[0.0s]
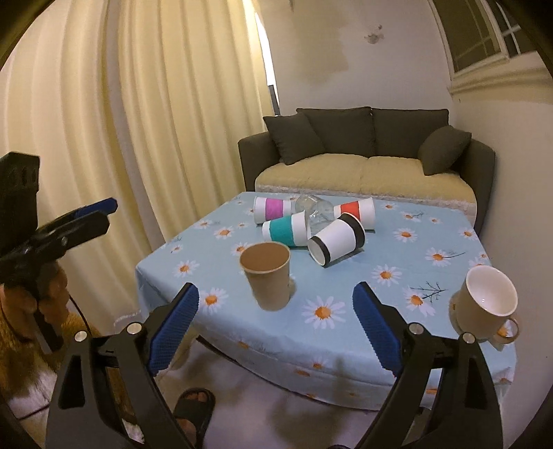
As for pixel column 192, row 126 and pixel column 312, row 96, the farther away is pixel column 312, row 96.
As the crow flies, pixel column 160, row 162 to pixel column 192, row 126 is 0.271m.
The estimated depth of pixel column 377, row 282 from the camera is 0.312m.
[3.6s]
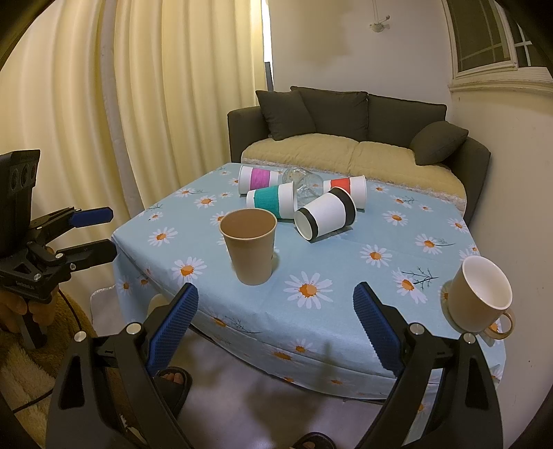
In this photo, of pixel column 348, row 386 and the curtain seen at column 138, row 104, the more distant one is the curtain seen at column 138, row 104.
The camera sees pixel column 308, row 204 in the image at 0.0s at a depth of 0.483m.
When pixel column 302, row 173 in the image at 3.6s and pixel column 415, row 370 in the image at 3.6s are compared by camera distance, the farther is pixel column 302, row 173 in the image at 3.6s.
